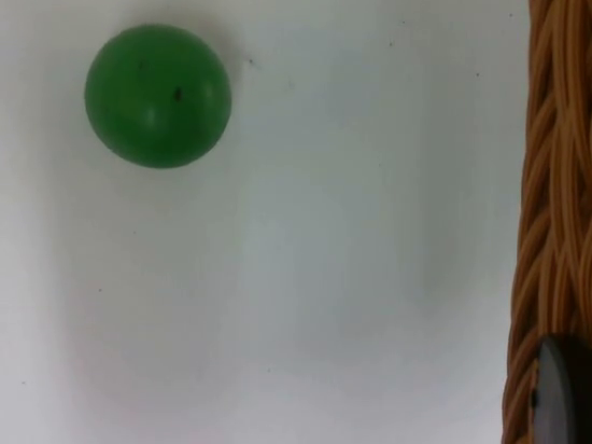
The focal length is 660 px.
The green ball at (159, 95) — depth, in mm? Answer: roughly 194 mm
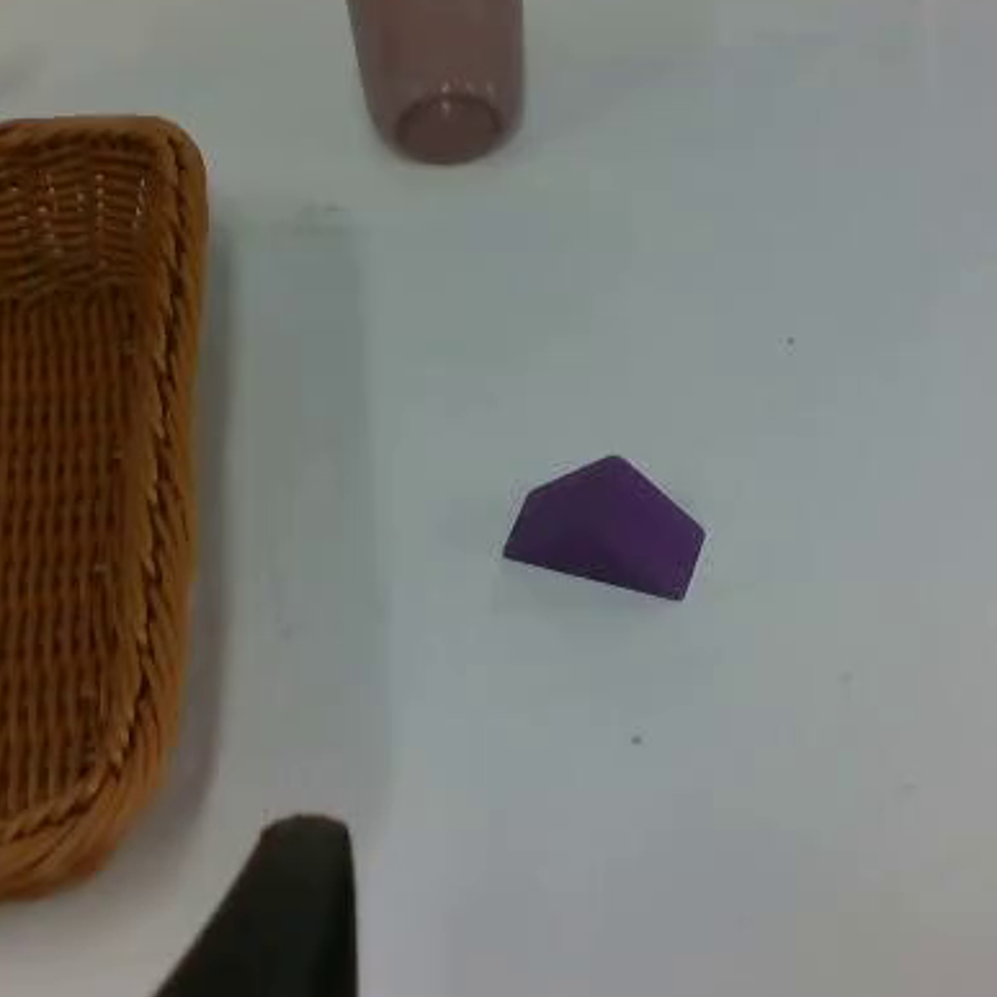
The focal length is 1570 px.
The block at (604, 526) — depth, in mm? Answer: roughly 461 mm
